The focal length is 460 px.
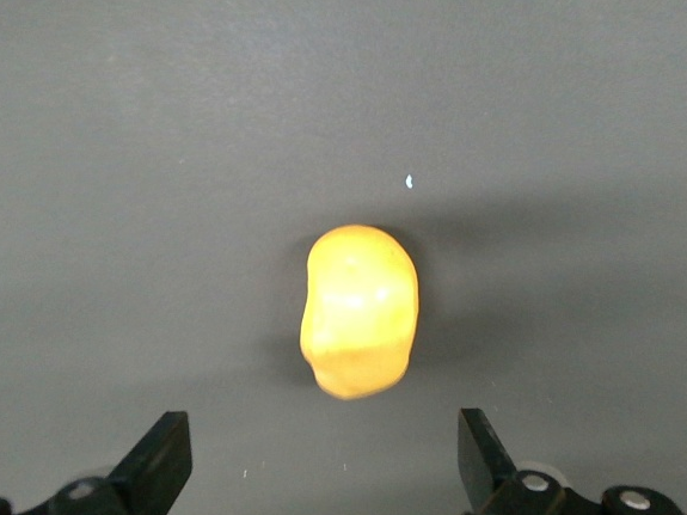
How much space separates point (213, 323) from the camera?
28.2 centimetres

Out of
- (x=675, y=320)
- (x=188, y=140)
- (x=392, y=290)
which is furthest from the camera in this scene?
(x=675, y=320)

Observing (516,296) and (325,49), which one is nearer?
(325,49)

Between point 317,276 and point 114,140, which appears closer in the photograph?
point 317,276

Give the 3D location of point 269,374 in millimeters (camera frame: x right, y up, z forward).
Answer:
(-46, -73, 290)

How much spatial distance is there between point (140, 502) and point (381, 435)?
205 millimetres

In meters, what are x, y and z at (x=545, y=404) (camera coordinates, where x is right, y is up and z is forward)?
(0.130, -0.095, 0.292)

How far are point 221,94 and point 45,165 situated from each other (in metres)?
0.11

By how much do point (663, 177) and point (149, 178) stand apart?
288 mm

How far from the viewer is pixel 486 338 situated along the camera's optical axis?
0.923ft

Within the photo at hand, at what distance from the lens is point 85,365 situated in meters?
0.29

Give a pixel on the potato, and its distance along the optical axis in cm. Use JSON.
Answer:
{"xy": [360, 312], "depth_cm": 22.6}

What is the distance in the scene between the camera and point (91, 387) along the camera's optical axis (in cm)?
29.4

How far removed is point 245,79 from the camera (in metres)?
0.25

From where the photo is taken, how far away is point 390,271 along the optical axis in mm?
229

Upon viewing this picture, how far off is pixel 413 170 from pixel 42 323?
24.1cm

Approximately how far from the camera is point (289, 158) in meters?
0.26

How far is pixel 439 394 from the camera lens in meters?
0.29
